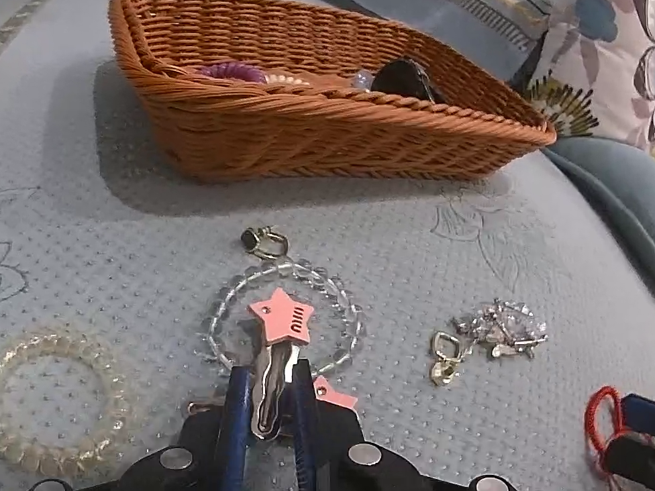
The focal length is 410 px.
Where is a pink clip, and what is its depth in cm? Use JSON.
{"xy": [284, 318], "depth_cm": 14.2}
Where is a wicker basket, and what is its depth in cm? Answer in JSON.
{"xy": [221, 130], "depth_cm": 15.5}
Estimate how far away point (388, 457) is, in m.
0.073
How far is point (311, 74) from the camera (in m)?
0.304
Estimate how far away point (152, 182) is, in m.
0.193
